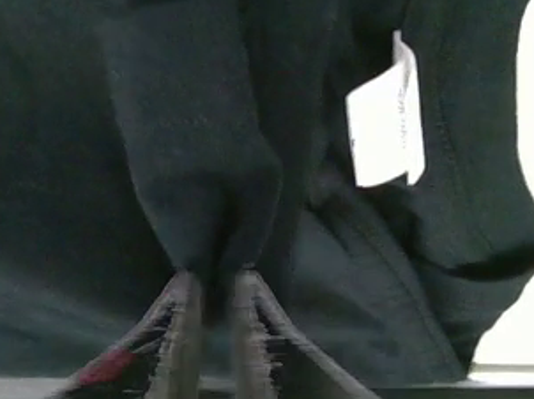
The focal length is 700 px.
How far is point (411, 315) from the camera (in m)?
0.21
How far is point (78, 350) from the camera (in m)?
0.23
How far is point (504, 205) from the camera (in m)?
0.19
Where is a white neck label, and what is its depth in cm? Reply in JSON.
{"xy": [386, 122], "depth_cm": 17.1}
